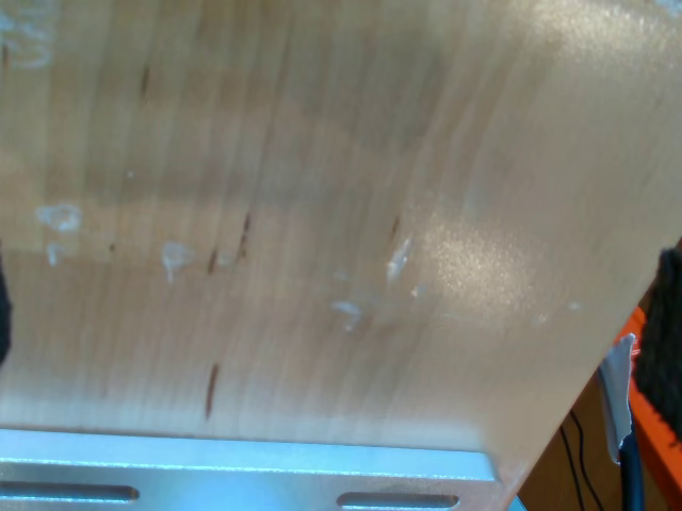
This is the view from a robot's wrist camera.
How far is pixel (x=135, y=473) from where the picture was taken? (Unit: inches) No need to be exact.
5 in from the camera.

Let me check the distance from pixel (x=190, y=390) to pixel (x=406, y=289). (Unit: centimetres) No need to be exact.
approx 5 cm

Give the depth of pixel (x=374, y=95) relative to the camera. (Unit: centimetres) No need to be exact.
Maybe 11 cm.

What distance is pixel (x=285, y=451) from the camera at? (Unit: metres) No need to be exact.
Around 0.15 m.

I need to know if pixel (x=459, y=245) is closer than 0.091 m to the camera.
No

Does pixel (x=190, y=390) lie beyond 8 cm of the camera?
Yes

